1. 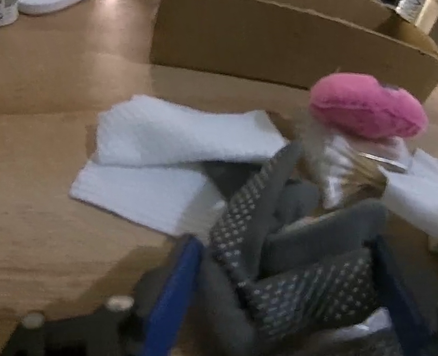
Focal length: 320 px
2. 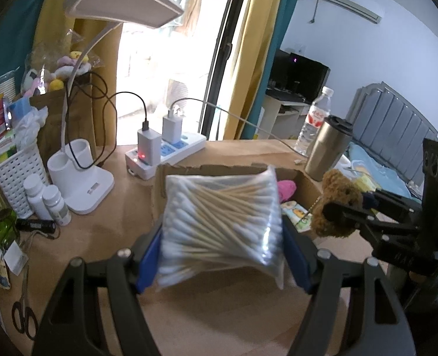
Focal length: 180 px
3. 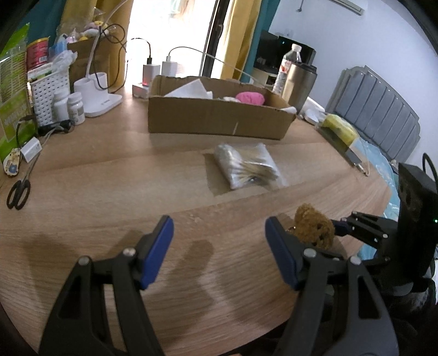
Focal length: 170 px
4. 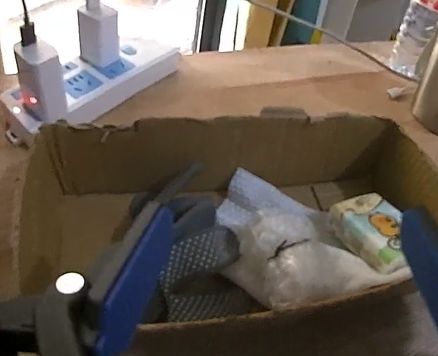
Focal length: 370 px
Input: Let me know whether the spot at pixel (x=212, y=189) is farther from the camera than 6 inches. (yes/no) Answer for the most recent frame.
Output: yes
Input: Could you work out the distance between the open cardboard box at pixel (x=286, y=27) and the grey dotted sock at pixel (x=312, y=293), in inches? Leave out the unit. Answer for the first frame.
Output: 6.9
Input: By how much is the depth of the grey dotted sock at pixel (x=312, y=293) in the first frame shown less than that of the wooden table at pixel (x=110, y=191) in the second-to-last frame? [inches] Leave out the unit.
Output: 2.7
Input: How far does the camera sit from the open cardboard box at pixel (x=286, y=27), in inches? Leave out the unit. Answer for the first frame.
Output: 7.8
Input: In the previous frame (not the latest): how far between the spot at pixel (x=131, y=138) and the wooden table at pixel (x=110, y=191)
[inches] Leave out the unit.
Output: 4.2
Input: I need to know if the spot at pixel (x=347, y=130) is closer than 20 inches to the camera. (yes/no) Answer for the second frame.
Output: yes
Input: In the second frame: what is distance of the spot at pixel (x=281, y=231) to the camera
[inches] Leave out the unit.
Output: 3.9
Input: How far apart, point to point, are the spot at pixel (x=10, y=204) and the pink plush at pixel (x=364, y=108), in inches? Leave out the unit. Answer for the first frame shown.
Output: 7.3
